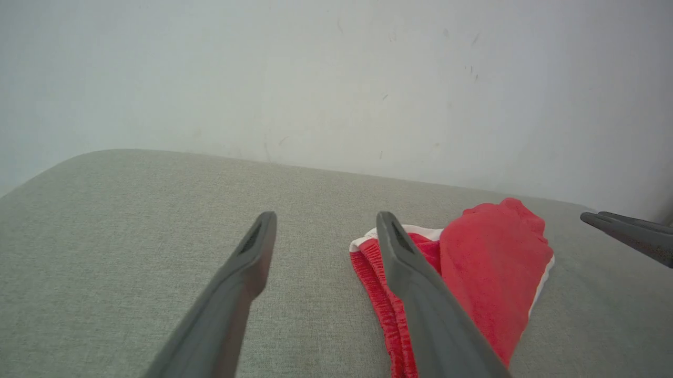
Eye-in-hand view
Measured from the camera, the surface at [535, 365] is 200 mm away.
In this photo, of the surface at [234, 348] and the surface at [551, 75], the one closer to the camera is the surface at [234, 348].
Of the surface at [127, 59] and the surface at [557, 302], the one farther from the camera is the surface at [127, 59].
The surface at [295, 232] lies at a distance from the surface at [522, 308] of about 226 mm.
Looking through the camera, the surface at [522, 308] is about 226 mm away.
Straight-line distance, the surface at [551, 75] to the surface at [234, 348]: 735 mm.
